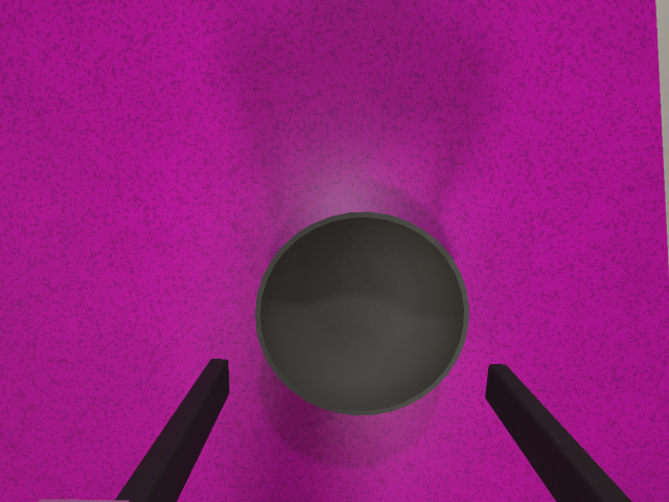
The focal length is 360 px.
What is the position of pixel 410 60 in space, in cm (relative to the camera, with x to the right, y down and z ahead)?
(4.5, -11.2, 21.2)

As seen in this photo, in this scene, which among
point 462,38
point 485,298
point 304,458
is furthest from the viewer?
point 304,458

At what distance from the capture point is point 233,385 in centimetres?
25.2

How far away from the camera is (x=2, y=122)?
222mm

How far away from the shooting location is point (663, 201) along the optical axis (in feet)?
0.74

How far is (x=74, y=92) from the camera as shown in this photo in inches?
8.61

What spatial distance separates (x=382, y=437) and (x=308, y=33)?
0.27m

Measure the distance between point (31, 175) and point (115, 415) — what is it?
17.1 centimetres

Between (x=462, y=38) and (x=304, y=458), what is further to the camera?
(x=304, y=458)

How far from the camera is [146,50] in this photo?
0.21 meters

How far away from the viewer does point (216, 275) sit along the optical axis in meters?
0.24

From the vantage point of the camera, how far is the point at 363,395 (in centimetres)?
22.7

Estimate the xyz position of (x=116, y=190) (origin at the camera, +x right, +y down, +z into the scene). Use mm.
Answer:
(-138, -38, 229)

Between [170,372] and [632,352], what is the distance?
0.31 meters

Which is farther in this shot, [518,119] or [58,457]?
[58,457]

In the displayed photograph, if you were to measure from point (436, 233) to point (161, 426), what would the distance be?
23.4 centimetres

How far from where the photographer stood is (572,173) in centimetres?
22.3

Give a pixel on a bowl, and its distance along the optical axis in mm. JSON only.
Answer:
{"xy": [362, 313], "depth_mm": 237}
